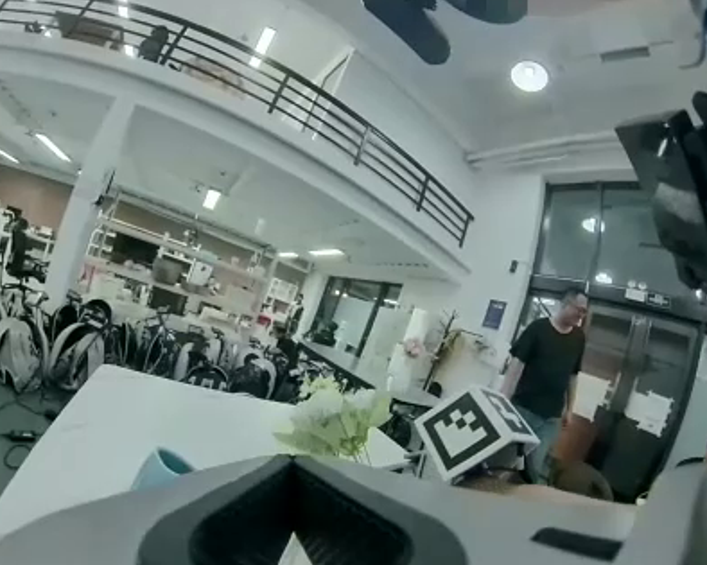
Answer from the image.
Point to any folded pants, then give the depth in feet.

can't see any folded pants

